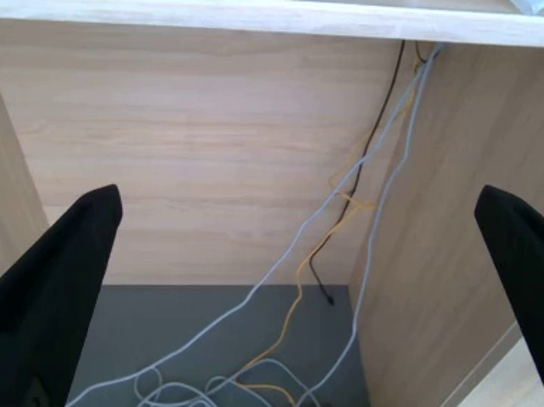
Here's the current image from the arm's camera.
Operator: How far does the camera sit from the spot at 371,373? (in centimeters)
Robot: 108.1cm or so.
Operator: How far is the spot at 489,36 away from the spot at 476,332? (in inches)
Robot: Roughly 20.4in.
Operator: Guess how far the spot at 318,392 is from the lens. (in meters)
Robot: It's 1.087m away.
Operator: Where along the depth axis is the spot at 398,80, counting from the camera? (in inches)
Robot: Maybe 33.3in.
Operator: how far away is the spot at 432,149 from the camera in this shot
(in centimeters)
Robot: Depth: 80.1cm.
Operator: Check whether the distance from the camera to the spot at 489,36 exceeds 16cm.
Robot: yes
